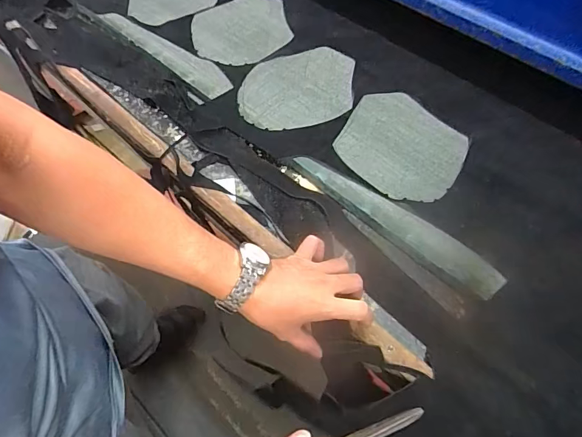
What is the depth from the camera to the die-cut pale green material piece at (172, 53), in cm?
74.5
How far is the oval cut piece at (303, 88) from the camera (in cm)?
69.0
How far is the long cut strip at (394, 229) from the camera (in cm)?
54.9
